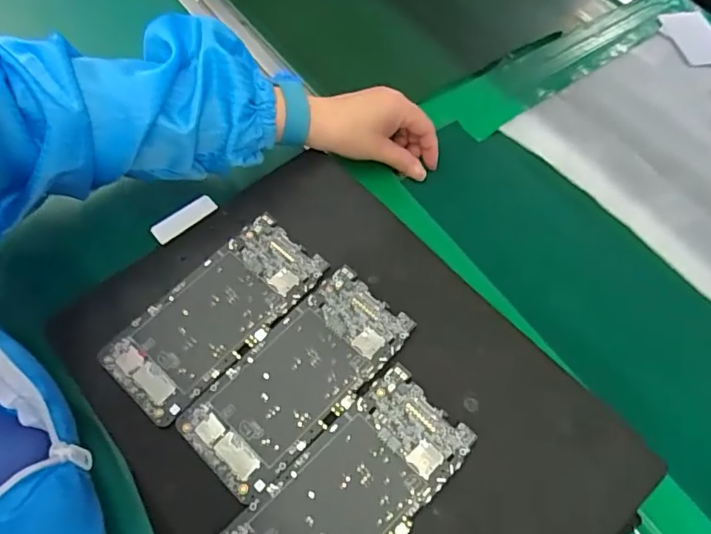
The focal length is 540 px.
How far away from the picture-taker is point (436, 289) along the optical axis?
15.02 inches

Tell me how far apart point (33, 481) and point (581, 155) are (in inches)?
18.88

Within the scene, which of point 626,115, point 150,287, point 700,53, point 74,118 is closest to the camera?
point 74,118

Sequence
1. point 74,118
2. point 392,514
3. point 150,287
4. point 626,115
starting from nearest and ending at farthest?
point 392,514 → point 74,118 → point 150,287 → point 626,115

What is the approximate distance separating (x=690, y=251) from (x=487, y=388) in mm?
241

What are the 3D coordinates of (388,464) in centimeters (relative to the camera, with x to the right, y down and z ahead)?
(2.0, 12.0, 32.8)

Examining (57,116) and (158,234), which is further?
(158,234)

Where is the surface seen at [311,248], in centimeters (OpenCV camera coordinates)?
(-3.3, -1.4, 40.2)

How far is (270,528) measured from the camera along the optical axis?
31.5 cm

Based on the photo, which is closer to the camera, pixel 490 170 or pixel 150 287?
pixel 150 287

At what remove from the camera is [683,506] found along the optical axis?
13.84 inches

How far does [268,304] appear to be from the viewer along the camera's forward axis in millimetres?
382

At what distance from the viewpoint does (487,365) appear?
1.174ft

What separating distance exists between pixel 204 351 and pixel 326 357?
0.083 meters

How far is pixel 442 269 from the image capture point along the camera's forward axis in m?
0.392

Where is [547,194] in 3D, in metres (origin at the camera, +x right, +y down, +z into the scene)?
(0.169, -0.064, 0.476)

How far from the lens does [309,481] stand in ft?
1.068

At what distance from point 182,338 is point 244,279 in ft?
0.194

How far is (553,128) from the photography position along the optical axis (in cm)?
50.9

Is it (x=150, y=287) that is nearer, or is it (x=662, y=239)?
(x=150, y=287)

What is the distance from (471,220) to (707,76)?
12.09 inches

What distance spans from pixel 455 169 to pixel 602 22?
0.288 meters

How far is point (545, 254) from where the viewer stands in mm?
451
